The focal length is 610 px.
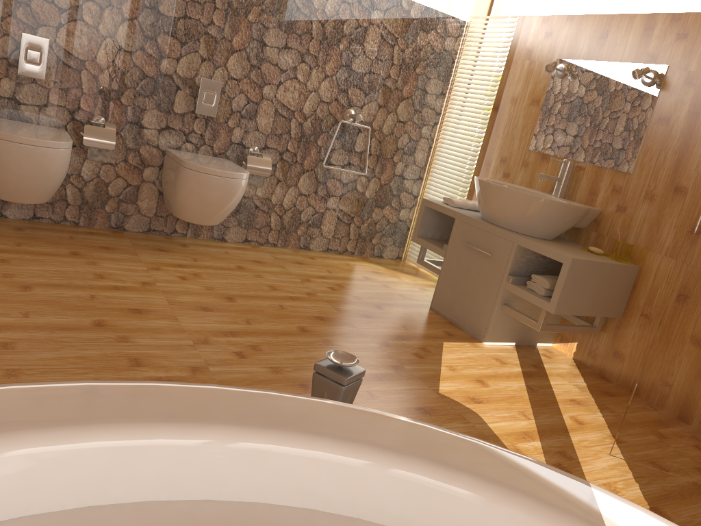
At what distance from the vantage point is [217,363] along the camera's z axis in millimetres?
2124

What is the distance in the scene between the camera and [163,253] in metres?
3.23

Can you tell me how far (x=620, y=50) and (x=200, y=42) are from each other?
2214 mm

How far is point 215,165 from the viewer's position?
3200 mm

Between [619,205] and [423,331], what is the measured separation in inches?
46.0

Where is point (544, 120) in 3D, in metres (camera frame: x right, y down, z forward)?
(1.11, -0.81, 3.48)

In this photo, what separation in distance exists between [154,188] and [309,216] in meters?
1.01

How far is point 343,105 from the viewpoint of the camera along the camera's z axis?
12.6ft

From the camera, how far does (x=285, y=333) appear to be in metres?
2.55

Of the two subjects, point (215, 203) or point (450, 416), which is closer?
point (450, 416)

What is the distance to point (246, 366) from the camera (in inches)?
85.0

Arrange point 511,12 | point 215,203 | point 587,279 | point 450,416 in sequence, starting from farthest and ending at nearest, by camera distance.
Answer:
point 511,12 → point 215,203 → point 587,279 → point 450,416

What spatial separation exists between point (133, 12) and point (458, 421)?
2.56m

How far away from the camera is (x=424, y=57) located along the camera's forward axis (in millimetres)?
4019

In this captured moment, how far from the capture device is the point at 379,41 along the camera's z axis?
12.6 ft

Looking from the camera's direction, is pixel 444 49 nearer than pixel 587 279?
No

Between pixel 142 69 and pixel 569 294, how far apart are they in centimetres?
244

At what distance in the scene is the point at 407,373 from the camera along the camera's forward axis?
8.03ft

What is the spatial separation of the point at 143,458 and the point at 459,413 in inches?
75.2

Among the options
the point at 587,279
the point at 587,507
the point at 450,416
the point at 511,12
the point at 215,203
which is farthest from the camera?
the point at 511,12

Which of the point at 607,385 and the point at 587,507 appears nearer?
the point at 587,507

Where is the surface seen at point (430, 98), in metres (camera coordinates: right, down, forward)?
(0.55, -1.12, 4.15)

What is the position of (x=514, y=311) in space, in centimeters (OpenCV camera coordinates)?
(80, 23, 295)
